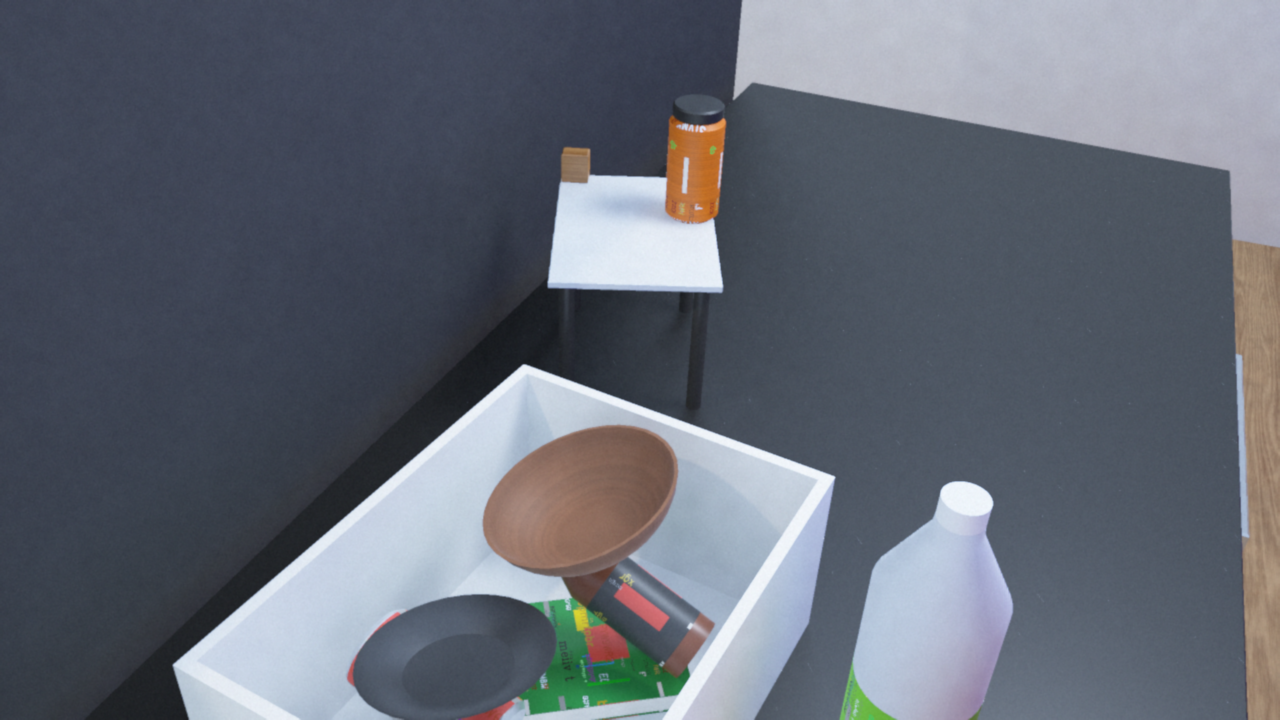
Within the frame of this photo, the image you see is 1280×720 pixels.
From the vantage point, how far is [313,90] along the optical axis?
3.216 feet

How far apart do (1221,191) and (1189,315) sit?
0.450 m

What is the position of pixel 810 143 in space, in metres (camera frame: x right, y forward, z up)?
(0.293, 1.871, 0.372)

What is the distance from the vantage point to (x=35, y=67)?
717 millimetres

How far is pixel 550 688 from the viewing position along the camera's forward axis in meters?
0.875

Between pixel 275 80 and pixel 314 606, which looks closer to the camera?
pixel 314 606

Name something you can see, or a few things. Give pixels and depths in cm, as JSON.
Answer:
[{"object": "bowl", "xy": [582, 501], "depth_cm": 90.1}, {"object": "bottle", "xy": [643, 613], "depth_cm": 86.1}]

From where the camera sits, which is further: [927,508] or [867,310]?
[867,310]

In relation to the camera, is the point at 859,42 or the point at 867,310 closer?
the point at 867,310

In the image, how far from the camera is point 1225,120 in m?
3.432

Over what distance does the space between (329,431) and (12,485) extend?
1.247ft

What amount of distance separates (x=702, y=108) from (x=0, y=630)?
79.9cm

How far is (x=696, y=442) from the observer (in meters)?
0.919

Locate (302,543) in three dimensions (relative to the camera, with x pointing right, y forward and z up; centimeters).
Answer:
(-31.9, 103.1, -17.4)

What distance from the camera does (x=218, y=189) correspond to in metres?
0.902

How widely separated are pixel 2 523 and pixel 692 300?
82.7 cm

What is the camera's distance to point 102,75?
767 millimetres

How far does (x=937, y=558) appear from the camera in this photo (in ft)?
2.143
